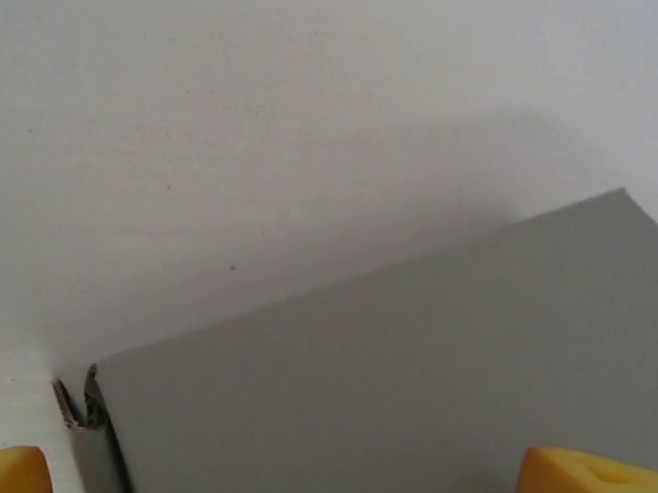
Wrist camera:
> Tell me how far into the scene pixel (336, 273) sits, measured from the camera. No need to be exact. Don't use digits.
sixteen centimetres
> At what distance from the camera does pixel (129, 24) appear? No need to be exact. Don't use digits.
twelve centimetres
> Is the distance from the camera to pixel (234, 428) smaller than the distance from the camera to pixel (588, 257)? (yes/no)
yes
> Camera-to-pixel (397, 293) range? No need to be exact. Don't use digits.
eleven centimetres
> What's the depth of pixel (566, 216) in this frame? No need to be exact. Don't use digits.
fourteen centimetres
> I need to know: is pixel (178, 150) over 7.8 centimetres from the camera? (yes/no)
yes
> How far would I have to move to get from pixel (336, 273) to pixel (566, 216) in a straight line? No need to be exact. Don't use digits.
six centimetres
